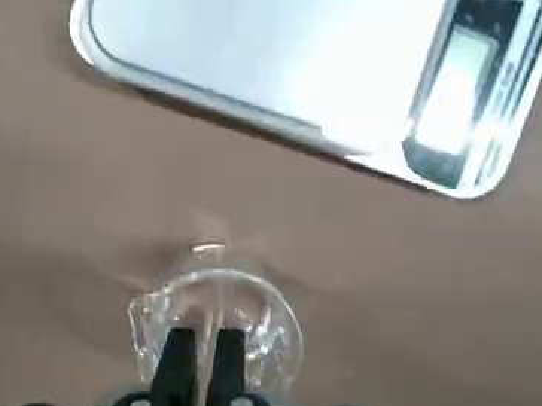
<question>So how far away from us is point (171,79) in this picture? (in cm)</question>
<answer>23.2 cm</answer>
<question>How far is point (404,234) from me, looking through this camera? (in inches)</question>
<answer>11.2 in</answer>
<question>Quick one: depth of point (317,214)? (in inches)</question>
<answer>11.0 in</answer>
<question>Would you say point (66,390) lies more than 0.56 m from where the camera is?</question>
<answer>no</answer>
